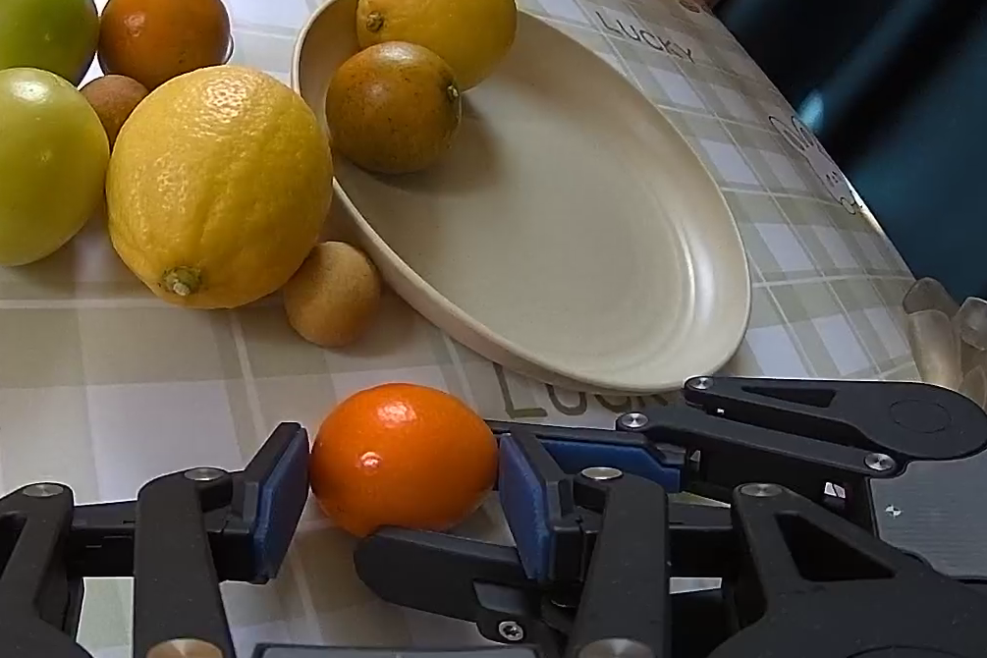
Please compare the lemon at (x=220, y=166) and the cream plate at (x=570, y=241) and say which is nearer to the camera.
the lemon
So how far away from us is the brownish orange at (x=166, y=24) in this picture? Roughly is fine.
8 in
